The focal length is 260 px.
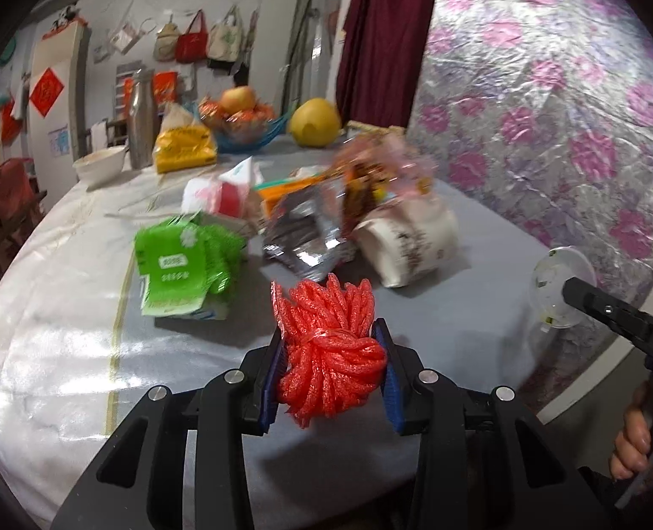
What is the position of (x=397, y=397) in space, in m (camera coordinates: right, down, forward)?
(0.021, 0.041, 0.070)

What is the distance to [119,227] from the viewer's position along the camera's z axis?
235 millimetres

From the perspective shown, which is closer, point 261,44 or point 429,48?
point 429,48

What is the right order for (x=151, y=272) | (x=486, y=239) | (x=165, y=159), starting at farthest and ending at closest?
(x=165, y=159), (x=486, y=239), (x=151, y=272)

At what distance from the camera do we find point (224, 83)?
181.2 cm

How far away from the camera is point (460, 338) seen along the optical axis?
17.4cm

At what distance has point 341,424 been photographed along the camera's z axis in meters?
0.120

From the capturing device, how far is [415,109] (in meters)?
0.683

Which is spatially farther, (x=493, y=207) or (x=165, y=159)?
(x=493, y=207)

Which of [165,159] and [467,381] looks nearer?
[467,381]

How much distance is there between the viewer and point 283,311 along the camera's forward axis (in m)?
0.110

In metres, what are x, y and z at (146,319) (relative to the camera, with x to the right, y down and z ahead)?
(-0.128, 0.039, 0.151)

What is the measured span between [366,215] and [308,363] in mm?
153

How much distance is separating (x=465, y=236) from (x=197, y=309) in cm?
31.9

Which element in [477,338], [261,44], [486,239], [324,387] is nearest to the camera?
[324,387]

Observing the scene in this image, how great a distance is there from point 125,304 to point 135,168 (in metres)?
0.423

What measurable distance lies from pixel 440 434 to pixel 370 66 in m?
1.209

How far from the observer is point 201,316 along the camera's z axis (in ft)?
0.459

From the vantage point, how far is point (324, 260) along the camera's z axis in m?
0.184

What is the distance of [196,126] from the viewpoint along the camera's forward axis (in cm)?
40.3

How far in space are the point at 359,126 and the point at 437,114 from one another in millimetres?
483

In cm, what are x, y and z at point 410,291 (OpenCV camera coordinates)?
(7.1, 2.2, 21.2)

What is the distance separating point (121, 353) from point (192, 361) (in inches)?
2.13
